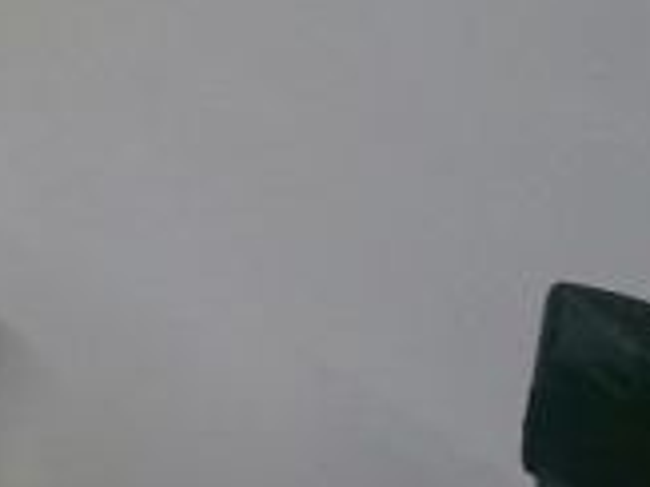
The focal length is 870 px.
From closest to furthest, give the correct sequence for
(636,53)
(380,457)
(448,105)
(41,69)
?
(380,457), (41,69), (448,105), (636,53)

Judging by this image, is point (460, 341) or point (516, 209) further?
point (516, 209)

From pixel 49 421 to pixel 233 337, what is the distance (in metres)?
0.04

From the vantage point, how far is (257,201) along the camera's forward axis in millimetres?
189

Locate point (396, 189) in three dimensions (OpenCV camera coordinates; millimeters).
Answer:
(15, -12, 203)

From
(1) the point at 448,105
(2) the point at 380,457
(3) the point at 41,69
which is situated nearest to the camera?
(2) the point at 380,457

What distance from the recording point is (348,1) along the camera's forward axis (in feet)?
0.85

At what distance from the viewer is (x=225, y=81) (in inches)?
8.58

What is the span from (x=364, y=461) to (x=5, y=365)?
6.4cm

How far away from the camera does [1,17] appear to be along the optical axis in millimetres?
216

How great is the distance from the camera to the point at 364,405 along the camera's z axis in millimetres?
158

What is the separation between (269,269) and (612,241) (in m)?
0.08

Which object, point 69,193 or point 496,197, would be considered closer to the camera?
point 69,193

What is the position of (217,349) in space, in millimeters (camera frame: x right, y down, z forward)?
(-20, 19, 158)

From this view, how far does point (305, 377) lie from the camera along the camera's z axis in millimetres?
159

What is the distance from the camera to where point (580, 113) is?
0.792 ft

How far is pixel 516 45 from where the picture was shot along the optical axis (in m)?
0.26

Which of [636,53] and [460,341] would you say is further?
[636,53]

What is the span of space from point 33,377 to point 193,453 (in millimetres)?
31

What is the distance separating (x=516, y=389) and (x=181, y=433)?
0.06m

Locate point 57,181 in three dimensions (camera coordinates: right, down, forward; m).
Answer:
(-0.057, -0.013, 0.179)

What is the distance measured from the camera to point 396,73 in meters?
0.24

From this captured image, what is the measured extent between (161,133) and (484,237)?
0.243 ft
